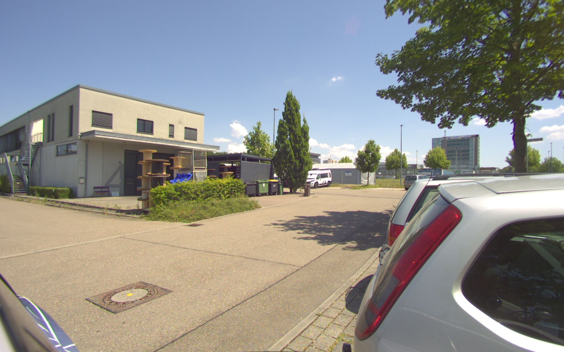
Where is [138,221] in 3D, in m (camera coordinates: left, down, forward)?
(5.29, 1.74, 11.15)

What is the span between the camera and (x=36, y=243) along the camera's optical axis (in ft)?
23.7

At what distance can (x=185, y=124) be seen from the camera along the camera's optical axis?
3204cm

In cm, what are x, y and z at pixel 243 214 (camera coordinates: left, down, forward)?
(150, 168, 1268)

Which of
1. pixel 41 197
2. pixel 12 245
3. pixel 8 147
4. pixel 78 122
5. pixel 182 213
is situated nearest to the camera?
pixel 12 245

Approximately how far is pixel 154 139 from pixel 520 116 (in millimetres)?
28513

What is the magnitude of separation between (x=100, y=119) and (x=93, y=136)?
3.77 metres

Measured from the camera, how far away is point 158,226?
976cm

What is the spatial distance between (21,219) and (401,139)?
120 ft

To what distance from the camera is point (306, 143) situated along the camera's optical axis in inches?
1053

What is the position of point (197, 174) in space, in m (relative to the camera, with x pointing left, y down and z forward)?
(3.89, -0.01, 14.20)

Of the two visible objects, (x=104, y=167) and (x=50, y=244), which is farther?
(x=104, y=167)

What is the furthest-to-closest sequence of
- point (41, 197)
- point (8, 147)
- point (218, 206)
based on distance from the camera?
point (8, 147)
point (41, 197)
point (218, 206)

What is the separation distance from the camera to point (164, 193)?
1191cm

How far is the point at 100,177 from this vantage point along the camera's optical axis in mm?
25392

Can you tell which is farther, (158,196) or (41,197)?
(41,197)

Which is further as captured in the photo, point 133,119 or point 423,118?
point 133,119

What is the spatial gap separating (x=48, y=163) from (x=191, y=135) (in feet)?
45.9

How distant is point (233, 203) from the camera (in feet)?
43.8

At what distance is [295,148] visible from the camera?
28064 mm

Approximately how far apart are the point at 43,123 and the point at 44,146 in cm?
674

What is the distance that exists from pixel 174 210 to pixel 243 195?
4.30 meters

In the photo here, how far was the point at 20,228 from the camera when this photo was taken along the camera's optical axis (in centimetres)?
980
